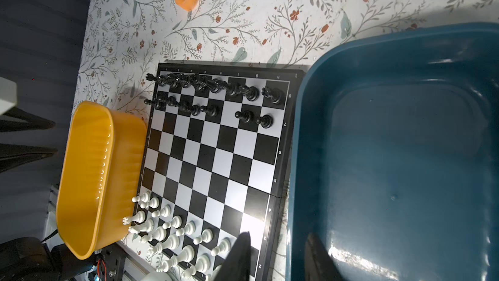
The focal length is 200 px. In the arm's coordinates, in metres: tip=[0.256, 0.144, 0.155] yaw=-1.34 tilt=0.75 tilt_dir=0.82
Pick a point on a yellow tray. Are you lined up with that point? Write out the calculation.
Yellow tray: at (110, 184)
Spot straight below the gripper: (336, 195)
Gap right in the image ≈ -0.354 m
Gap up in the image ≈ -0.003 m
Image right, in the arm's axes = (cos(yaw), sin(yaw)) = (cos(-1.34), sin(-1.34)) = (0.229, -0.973)
Image up, in the arm's axes = (-sin(yaw), cos(yaw)) = (0.973, 0.229)
Move = gap right × image right + gap up × image up = -0.354 × (0.229, -0.973) + (-0.003) × (0.973, 0.229) = (-0.084, 0.344) m
New position = tip + move = (0.256, 0.144) + (-0.084, 0.344) = (0.172, 0.488) m
Length of the move = √((-0.084)² + 0.344²) = 0.354 m
Lined up (within 0.02 m)? 0.354 ≥ 0.02, so no
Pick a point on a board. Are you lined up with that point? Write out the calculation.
Board: at (215, 162)
Spot straight below the gripper: (336, 195)
Gap right in the image ≈ -0.164 m
Gap up in the image ≈ 0.032 m
Image right, in the arm's axes = (cos(yaw), sin(yaw)) = (cos(-1.34), sin(-1.34)) = (0.229, -0.973)
Image up, in the arm's axes = (-sin(yaw), cos(yaw)) = (0.973, 0.229)
Move = gap right × image right + gap up × image up = -0.164 × (0.229, -0.973) + 0.032 × (0.973, 0.229) = (-0.006, 0.167) m
New position = tip + move = (0.256, 0.144) + (-0.006, 0.167) = (0.250, 0.311) m
Length of the move = √((-0.006)² + 0.167²) = 0.167 m
Lined up (within 0.02 m)? 0.167 ≥ 0.02, so no
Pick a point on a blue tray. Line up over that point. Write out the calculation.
Blue tray: at (435, 167)
Spot straight below the gripper: (336, 195)
Gap right in the image ≈ 0.088 m
Gap up in the image ≈ 0.030 m
Image right, in the arm's axes = (cos(yaw), sin(yaw)) = (cos(-1.34), sin(-1.34)) = (0.229, -0.973)
Image up, in the arm's axes = (-sin(yaw), cos(yaw)) = (0.973, 0.229)
Move = gap right × image right + gap up × image up = 0.088 × (0.229, -0.973) + 0.030 × (0.973, 0.229) = (0.049, -0.079) m
New position = tip + move = (0.256, 0.144) + (0.049, -0.079) = (0.305, 0.065) m
Length of the move = √(0.049² + (-0.079)²) = 0.093 m
Lined up before the move (within 0.02 m)? 0.093 ≥ 0.02, so no
